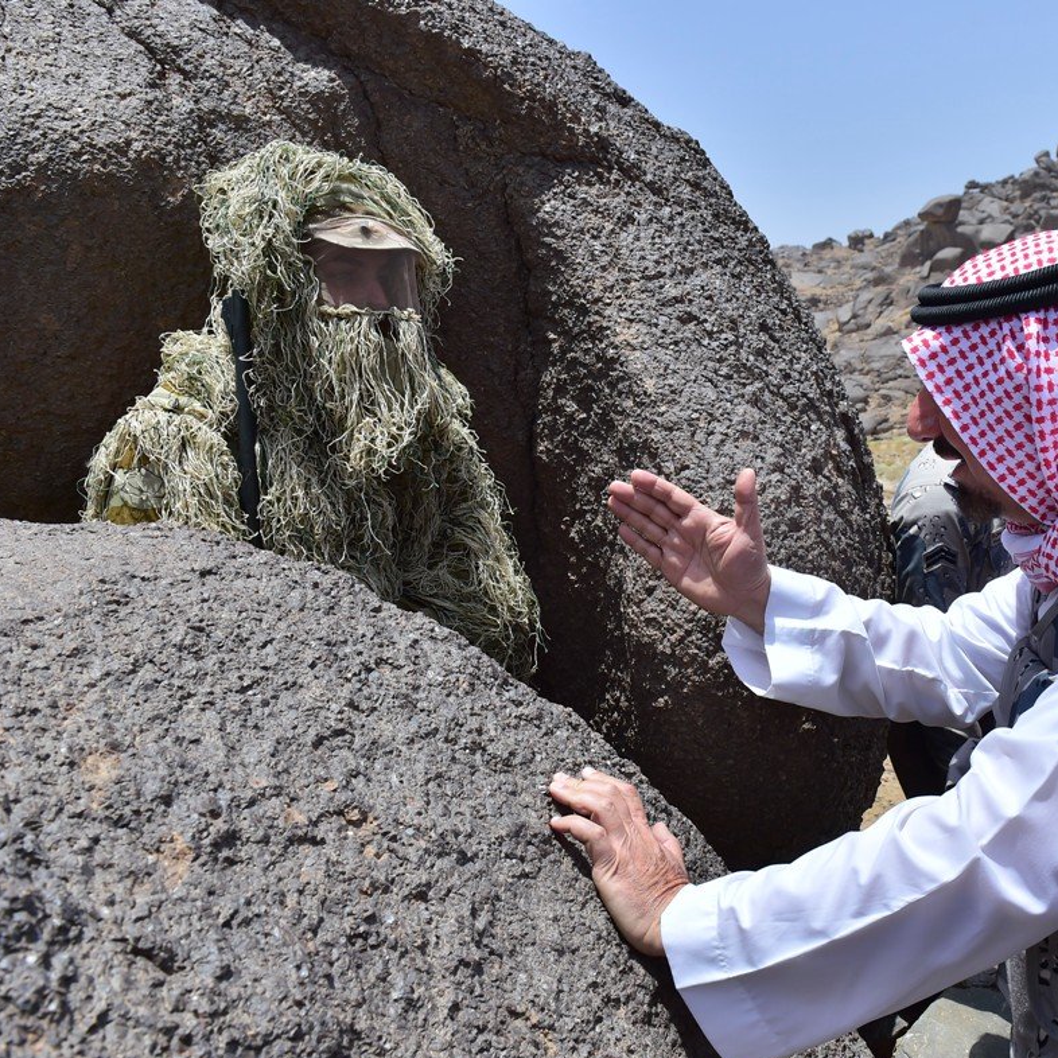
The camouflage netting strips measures 72 cm across.
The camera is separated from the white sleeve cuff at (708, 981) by 154 cm.
